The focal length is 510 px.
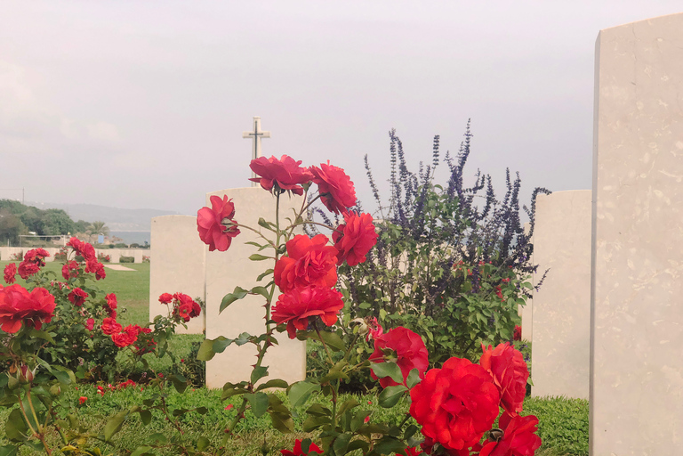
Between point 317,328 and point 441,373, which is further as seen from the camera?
point 317,328

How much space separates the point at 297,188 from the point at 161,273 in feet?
19.5

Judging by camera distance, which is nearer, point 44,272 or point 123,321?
point 44,272

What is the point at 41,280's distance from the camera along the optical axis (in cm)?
419

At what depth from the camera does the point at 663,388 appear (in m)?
2.08

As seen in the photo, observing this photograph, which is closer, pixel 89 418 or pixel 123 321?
pixel 89 418

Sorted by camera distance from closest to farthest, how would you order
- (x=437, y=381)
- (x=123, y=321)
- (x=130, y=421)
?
(x=437, y=381)
(x=130, y=421)
(x=123, y=321)

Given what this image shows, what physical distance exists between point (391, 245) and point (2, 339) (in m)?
2.58

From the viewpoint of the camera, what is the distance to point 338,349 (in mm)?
1261

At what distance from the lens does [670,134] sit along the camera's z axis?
6.91 feet

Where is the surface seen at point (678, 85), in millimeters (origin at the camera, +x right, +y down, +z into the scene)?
(1399, -588, 2104)

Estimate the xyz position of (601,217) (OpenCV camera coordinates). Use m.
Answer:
(1.09, -0.04, 2.12)

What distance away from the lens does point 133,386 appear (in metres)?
3.97

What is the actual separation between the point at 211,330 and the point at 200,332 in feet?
10.8

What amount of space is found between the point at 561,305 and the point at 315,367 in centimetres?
222

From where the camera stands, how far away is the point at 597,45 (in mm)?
2221

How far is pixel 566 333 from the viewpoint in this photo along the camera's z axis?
439cm

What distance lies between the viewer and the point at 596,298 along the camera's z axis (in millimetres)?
2119

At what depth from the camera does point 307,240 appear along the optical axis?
3.97 feet

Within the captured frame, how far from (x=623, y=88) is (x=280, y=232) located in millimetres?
1624

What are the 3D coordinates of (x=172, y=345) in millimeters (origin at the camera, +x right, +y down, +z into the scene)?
(-2021, 1395, 6051)

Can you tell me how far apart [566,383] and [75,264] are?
4.32 metres

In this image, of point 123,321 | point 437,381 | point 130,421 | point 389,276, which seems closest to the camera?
point 437,381
